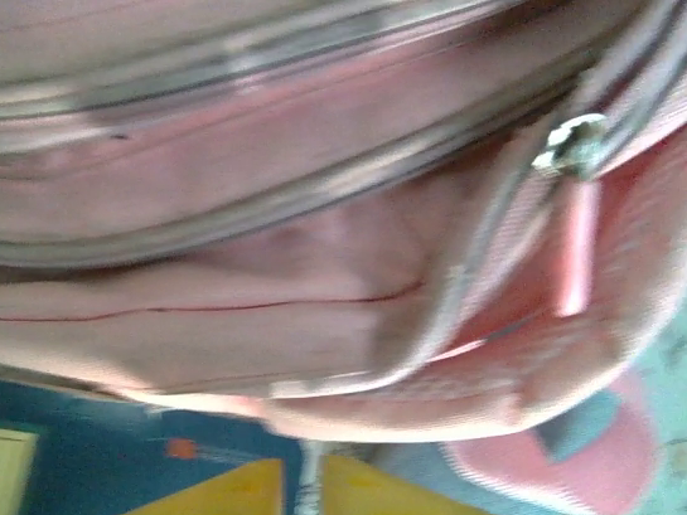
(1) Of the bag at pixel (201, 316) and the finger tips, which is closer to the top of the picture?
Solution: the bag at pixel (201, 316)
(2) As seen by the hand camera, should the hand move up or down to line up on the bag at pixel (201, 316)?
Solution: up
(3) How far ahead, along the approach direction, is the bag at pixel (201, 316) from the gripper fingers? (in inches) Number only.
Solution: 1.1
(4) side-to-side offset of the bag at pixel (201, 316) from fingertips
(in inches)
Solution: left 0.9
